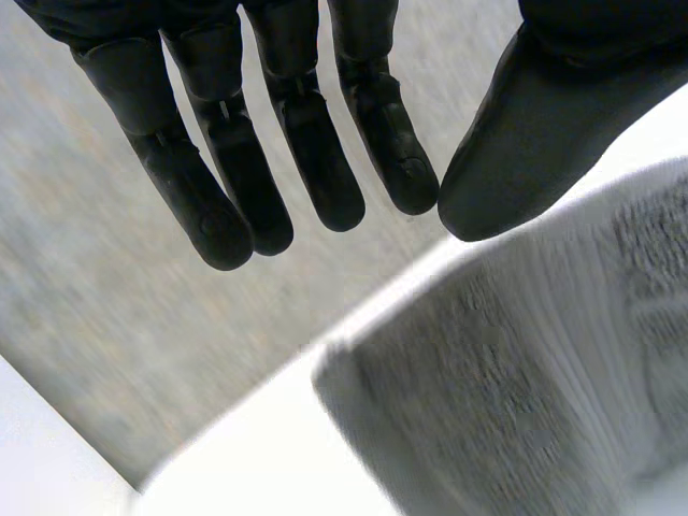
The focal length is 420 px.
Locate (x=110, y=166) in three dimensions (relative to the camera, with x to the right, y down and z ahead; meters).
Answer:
(-0.333, -0.135, 0.594)

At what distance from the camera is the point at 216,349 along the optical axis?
2.157ft

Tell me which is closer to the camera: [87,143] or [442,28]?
[87,143]

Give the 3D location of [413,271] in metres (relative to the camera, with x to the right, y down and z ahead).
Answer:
(0.116, 0.017, 0.716)

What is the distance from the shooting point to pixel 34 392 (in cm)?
57.2

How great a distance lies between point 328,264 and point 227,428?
0.291 meters

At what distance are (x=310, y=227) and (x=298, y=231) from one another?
21mm

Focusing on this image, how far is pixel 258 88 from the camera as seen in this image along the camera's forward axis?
0.645 m

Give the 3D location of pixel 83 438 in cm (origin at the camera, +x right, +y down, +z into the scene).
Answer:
(-38.3, 25.8, 61.1)

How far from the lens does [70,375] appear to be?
601mm

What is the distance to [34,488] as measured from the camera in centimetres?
47.0

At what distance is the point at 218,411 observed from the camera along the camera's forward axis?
2.182ft

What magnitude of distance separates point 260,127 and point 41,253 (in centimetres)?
35.7

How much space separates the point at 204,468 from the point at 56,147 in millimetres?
478

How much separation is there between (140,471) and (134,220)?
381mm

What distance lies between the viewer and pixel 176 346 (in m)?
0.640

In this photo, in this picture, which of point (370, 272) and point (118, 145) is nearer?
point (118, 145)

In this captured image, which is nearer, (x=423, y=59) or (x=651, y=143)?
(x=651, y=143)

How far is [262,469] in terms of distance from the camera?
46.8 cm

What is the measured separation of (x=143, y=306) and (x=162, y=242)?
3.93 inches

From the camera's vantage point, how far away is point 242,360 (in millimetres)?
670
